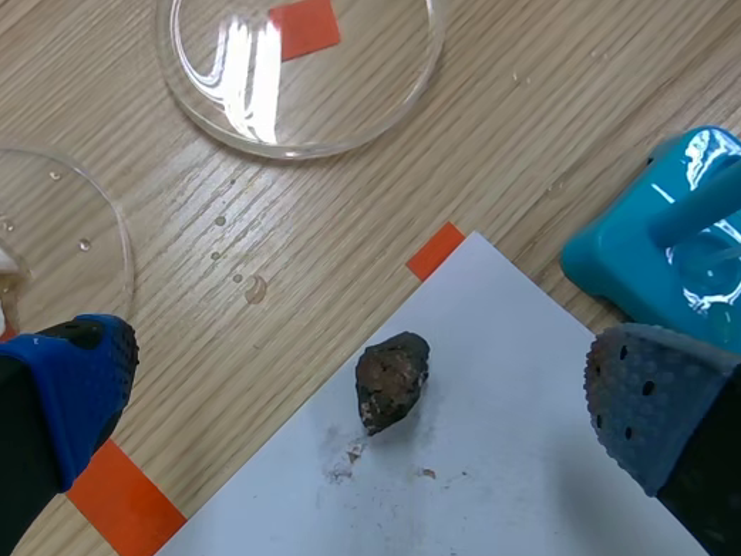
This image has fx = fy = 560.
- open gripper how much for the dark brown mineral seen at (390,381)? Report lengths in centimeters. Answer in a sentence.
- I'd estimate 1.7 cm.
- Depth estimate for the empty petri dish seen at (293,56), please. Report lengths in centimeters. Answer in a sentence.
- It's roughly 17.9 cm from the lens.
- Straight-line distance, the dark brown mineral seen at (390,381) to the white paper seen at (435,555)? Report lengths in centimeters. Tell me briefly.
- Somewhere around 5.1 cm.
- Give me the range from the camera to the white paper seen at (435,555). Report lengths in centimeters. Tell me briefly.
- Estimated at 15.1 cm.
